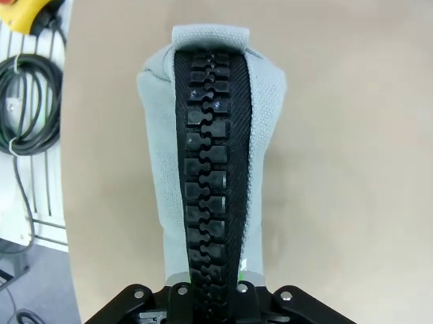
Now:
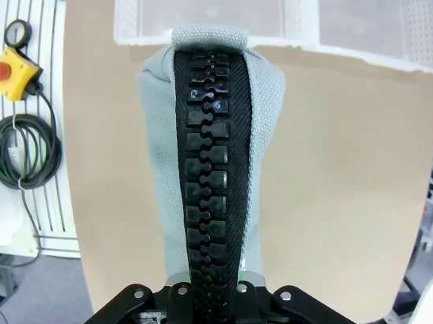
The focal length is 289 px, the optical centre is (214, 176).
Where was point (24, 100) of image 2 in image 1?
[36, 35]
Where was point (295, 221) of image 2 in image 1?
[412, 249]
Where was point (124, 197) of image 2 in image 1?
[148, 178]
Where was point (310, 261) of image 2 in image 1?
[411, 308]
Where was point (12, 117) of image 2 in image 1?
[15, 57]
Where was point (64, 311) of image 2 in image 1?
[75, 301]
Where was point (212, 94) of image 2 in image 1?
moved
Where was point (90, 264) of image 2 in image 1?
[84, 276]
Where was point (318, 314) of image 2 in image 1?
on the gripper
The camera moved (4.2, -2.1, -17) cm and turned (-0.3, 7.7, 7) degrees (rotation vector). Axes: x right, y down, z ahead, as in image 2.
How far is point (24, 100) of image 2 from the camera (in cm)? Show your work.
In image 1: (36, 35)
Lens distortion: too large to triangulate
Estimated depth ≈ 45.4 cm
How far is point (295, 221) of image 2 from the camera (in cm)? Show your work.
In image 1: (412, 249)
Lens distortion: too large to triangulate
Estimated depth ≈ 41.6 cm
